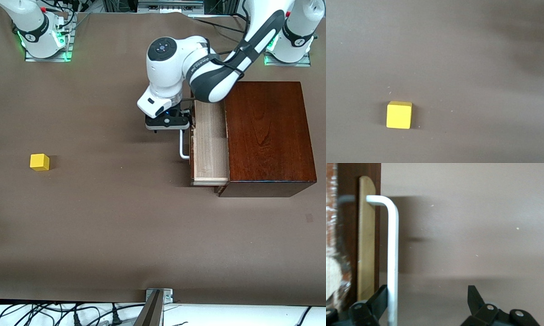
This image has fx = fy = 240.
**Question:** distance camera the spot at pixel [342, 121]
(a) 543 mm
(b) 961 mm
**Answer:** a

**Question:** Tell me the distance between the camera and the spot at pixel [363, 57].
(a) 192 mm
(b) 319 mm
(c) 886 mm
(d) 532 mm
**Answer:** d

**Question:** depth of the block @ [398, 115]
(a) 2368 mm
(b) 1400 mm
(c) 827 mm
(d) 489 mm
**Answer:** d

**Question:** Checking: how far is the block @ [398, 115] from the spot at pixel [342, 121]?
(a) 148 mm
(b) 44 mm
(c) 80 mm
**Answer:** a

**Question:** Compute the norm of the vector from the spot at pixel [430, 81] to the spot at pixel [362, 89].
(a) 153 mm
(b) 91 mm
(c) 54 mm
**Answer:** a

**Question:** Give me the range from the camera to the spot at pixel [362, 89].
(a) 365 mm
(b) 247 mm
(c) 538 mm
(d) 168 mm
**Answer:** c

